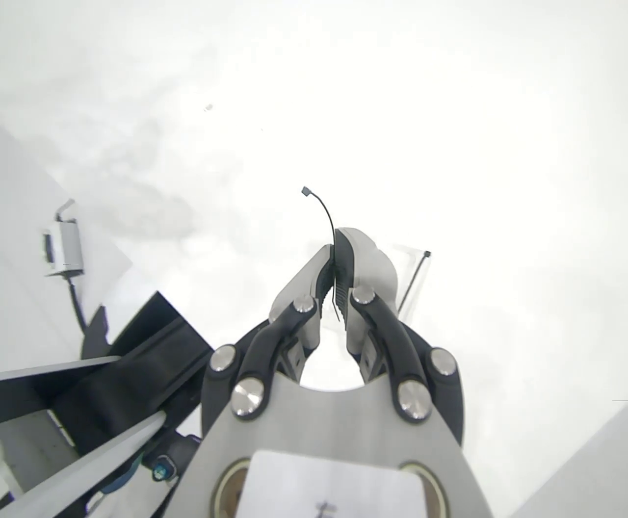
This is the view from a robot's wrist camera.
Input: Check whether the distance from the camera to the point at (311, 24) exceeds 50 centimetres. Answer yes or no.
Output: no
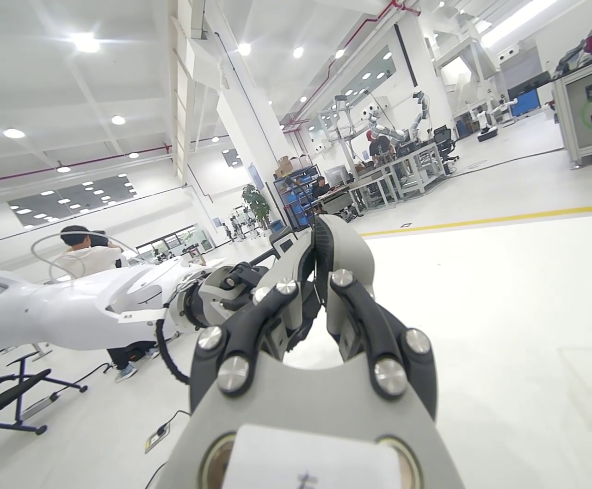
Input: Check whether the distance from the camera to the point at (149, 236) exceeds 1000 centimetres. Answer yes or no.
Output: no
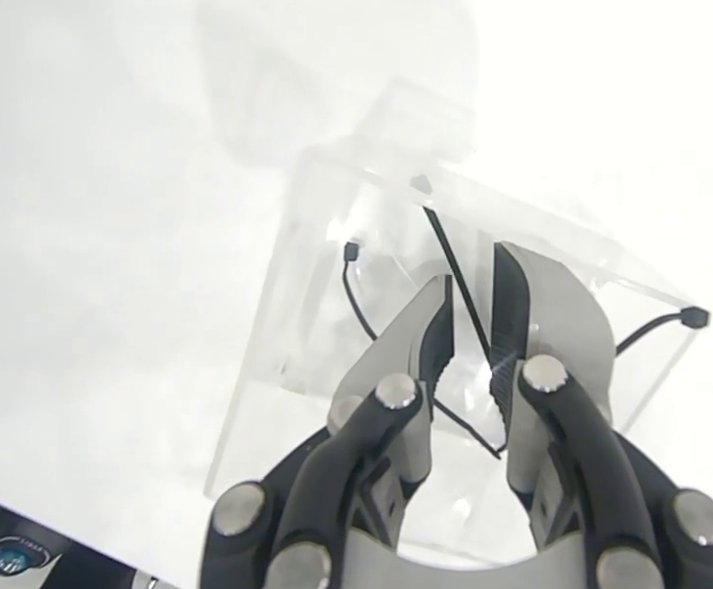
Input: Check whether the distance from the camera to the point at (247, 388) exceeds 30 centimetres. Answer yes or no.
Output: no
